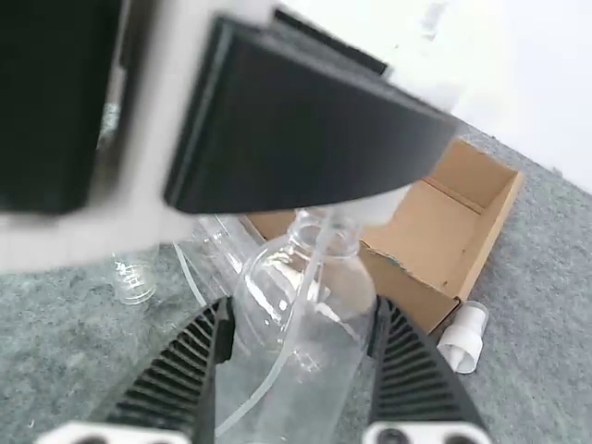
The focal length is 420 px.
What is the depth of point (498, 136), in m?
0.444
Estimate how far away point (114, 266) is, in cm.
24.3
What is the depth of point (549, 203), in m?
0.390
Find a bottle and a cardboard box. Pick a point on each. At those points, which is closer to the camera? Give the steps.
Bottle: pixel (305, 295), depth ≈ 11.4 cm
Cardboard box: pixel (424, 259), depth ≈ 31.0 cm
Compare the depths: 11.4 < 31.0
Answer: bottle
